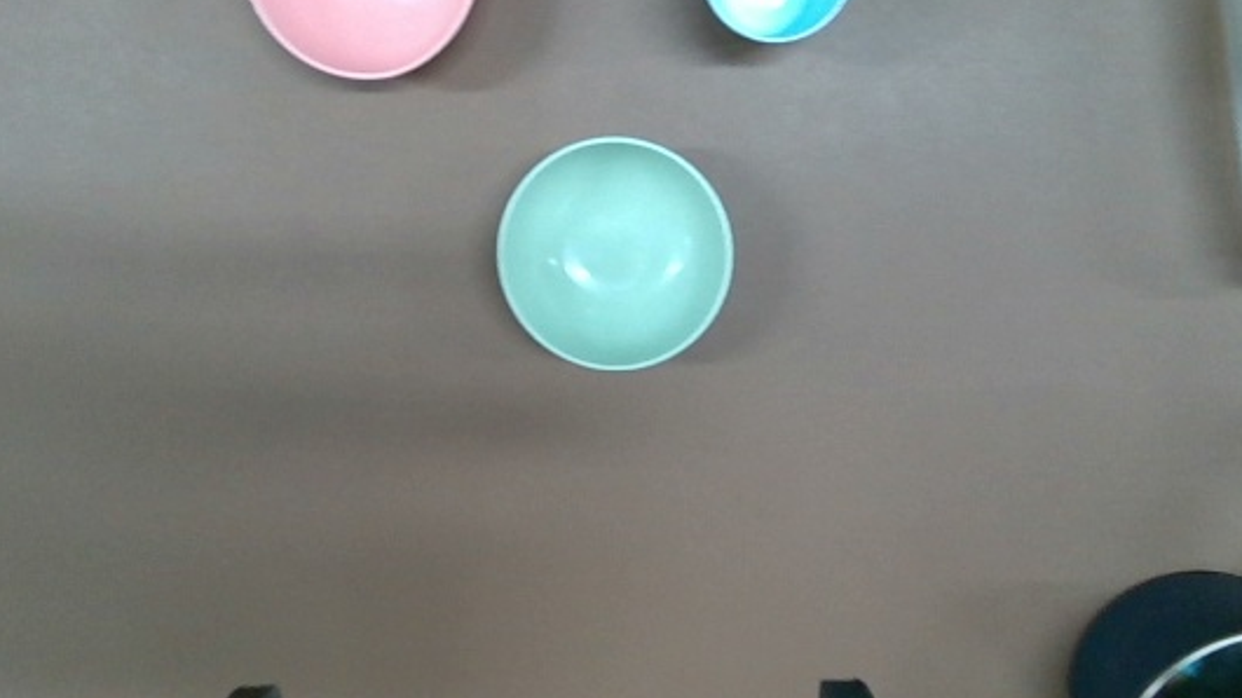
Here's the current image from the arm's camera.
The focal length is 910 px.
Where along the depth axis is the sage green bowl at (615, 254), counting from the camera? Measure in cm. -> In camera coordinates, the sage green bowl at (615, 254) has a depth of 56.8 centimeters.
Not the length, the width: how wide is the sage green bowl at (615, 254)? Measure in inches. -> The estimated width of the sage green bowl at (615, 254) is 5.6 inches.
